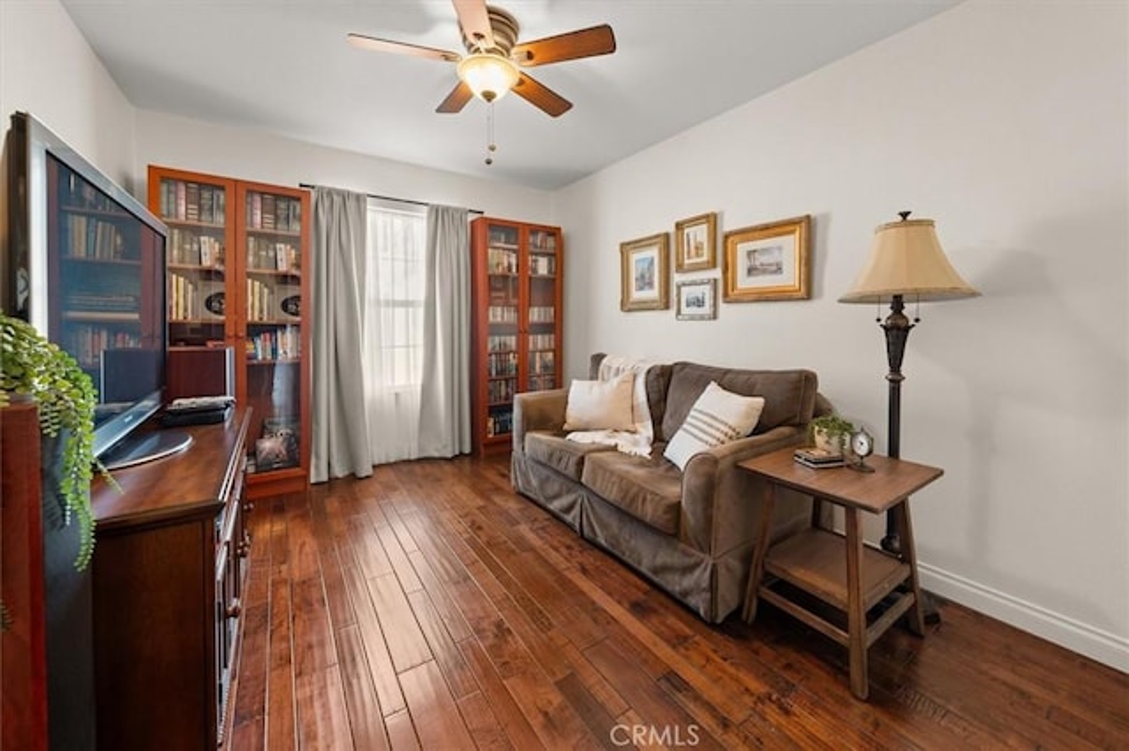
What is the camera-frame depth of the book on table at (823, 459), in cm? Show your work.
Edges: (794, 456), (845, 460)
True size across the line of sight ≈ 19.9 cm
Size in the image = √((845 - 794)² + (460 - 456)²) = 51 px
Focal length ≈ 460 px
Distance = focal length × true size / size in the image = 460 × 19.9 / 51 = 179.5 cm
